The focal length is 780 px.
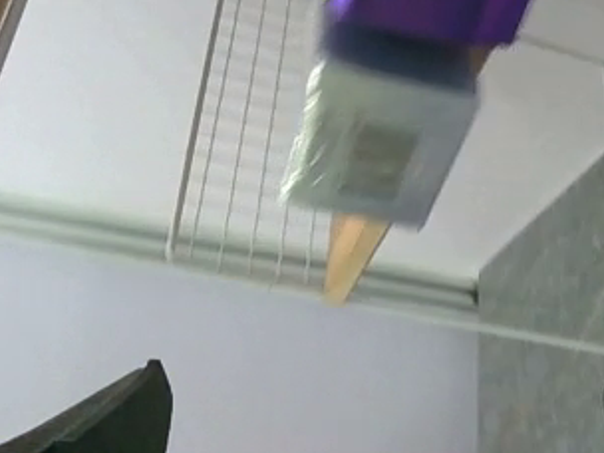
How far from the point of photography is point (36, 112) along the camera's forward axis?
681mm

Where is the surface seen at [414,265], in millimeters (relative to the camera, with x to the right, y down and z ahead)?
(126, 43, 860)

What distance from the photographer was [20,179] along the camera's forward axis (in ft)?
2.593

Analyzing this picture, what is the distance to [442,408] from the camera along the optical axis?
840 mm

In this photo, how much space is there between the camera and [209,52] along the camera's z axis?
1.775ft

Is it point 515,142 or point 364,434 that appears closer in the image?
point 515,142

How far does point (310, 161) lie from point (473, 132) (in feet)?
1.517

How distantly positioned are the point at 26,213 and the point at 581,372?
0.562 m

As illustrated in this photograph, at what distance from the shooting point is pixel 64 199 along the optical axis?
814 millimetres

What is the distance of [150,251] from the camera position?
83.0 cm

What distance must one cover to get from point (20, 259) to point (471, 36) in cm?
74.5

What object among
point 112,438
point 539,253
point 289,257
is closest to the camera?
point 112,438

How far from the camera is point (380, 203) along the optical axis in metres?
0.190

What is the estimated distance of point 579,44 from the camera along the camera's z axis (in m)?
0.507

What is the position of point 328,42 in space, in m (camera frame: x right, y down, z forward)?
(0.006, -0.039, 0.167)

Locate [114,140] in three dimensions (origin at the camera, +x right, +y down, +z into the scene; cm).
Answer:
(-16.1, -7.4, 70.7)

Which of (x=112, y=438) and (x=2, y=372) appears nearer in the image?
(x=112, y=438)

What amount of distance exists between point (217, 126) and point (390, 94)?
50.4 centimetres

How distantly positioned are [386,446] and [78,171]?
1.358 ft

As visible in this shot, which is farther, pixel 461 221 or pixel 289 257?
pixel 289 257

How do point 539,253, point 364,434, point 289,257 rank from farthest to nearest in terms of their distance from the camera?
1. point 289,257
2. point 364,434
3. point 539,253

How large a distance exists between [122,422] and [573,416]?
1.708ft

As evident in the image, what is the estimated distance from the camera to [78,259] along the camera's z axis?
836 millimetres
